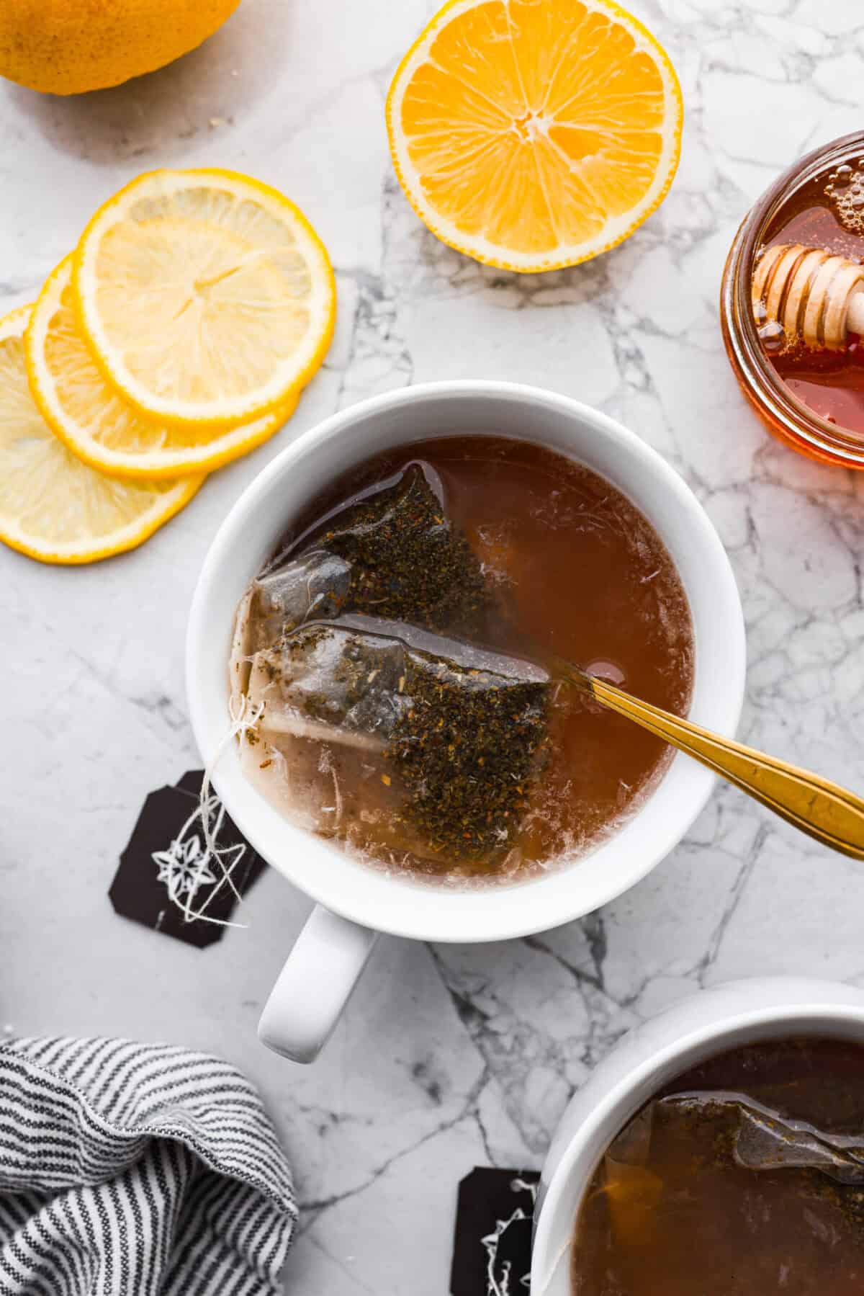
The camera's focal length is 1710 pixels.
**Question:** Give me the depth of the tea bag near x=398, y=736.
A) 12.7 in
B) 8.0 in
**Answer:** A

**Question:** Find the true width of the black tea tag near x=180, y=867.
A) 0.7 in
B) 1.2 in
C) 2.1 in
**Answer:** B

**Question:** How much is the width of the tea bag near x=398, y=736?
A) 2.2 in
B) 1.1 in
C) 4.3 in
**Answer:** A

**Question:** How wide must the gripper open to fit around the white ceramic mug near x=399, y=896?
A) 3.8 in
B) 8.4 in
C) 18.3 in
**Answer:** A

